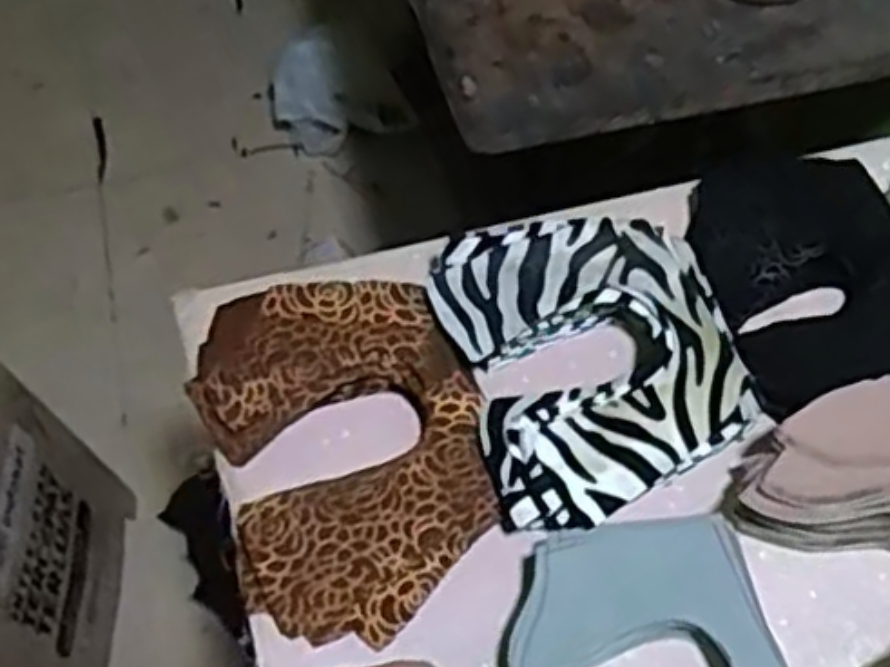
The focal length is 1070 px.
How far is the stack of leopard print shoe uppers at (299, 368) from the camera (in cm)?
54.8
